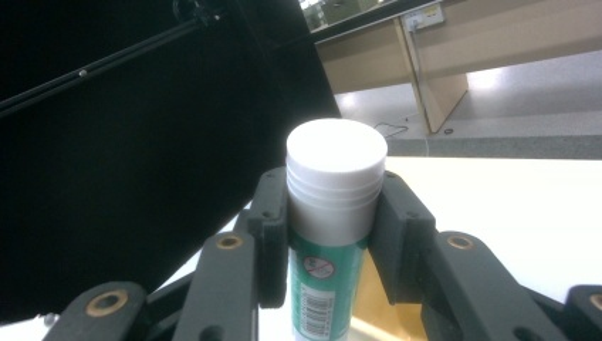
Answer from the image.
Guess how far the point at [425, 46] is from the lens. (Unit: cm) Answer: 149.8 centimetres
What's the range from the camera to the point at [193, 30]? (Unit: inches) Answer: 47.3 inches
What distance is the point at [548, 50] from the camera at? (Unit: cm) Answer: 125.7 centimetres
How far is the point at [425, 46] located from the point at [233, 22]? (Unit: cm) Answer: 91.3 centimetres
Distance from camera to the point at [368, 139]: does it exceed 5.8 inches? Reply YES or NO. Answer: NO
